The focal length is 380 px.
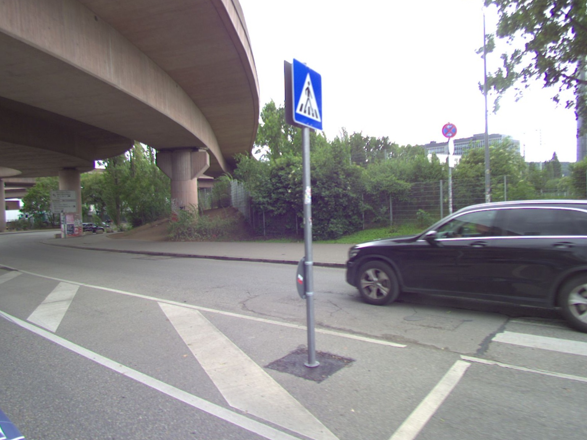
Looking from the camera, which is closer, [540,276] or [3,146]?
[540,276]

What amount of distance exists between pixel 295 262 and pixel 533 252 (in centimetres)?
784

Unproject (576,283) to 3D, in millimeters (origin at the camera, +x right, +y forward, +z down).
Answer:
(3463, 4725, 748)

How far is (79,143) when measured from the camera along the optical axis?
33192mm

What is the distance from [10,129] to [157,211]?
19.6m

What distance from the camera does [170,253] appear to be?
1708 cm

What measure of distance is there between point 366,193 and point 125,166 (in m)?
54.1

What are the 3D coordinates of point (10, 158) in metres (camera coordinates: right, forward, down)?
(-21.54, 28.51, -4.52)

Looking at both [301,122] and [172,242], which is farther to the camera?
[172,242]

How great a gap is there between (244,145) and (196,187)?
16599mm

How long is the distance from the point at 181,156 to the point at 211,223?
528cm

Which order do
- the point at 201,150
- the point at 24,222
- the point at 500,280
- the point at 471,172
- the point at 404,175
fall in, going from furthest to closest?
the point at 24,222 → the point at 201,150 → the point at 404,175 → the point at 471,172 → the point at 500,280

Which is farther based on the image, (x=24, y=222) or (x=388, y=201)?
(x=24, y=222)

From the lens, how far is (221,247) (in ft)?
61.8

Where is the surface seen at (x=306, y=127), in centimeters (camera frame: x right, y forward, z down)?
(12, 377, -89)

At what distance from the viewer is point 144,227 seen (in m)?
39.2

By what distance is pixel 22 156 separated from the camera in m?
27.8

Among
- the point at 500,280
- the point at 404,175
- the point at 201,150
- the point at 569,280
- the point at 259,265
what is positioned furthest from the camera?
the point at 201,150

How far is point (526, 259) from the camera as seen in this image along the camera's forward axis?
16.4ft

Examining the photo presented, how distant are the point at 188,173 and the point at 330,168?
13605 millimetres

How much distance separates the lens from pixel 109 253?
20179mm

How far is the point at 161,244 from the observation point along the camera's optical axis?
22763 millimetres

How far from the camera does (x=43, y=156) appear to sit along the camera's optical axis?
29156 millimetres
